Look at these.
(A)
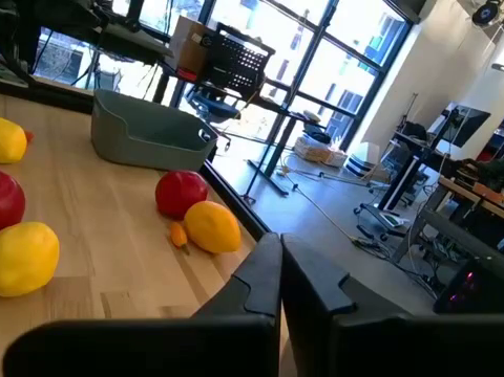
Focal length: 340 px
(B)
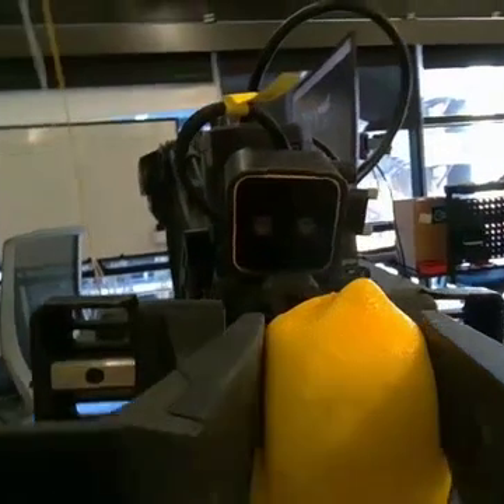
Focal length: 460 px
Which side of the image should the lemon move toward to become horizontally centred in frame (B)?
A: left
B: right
A
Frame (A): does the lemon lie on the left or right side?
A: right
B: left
B
